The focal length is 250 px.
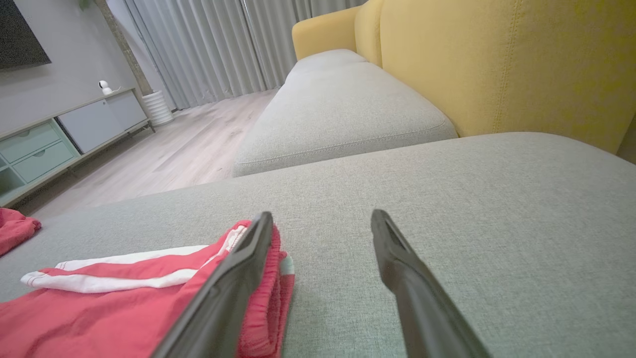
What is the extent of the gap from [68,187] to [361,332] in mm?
2585

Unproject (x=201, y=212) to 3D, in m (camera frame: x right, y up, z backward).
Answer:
(-0.160, -0.018, -0.334)

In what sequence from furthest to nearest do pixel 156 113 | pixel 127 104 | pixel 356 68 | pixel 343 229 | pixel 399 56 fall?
1. pixel 156 113
2. pixel 127 104
3. pixel 356 68
4. pixel 399 56
5. pixel 343 229

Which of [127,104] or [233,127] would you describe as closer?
[233,127]

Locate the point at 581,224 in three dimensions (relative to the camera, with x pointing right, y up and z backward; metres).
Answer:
(0.227, -0.022, -0.201)

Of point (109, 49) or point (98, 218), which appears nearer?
point (98, 218)

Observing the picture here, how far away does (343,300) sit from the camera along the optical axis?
0.19 m

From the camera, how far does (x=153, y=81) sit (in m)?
3.21

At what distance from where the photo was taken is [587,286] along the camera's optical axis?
6.29 inches

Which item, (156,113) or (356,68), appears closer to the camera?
(356,68)

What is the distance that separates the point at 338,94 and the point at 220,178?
851mm

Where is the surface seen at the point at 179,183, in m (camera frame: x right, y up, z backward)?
(-0.801, 0.089, -1.398)

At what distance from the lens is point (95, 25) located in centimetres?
245.4

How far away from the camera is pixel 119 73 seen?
2.70 meters

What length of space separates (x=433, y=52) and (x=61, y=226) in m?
0.92

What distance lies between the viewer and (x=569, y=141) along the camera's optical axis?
33.9 centimetres

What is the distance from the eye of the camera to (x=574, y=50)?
37.4 cm

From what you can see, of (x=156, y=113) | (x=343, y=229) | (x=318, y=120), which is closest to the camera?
(x=343, y=229)

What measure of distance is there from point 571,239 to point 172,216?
0.44 m

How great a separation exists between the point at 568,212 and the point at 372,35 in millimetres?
1569

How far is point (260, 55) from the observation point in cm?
324.8

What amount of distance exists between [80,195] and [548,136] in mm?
2376

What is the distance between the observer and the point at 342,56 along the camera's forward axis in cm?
177.3
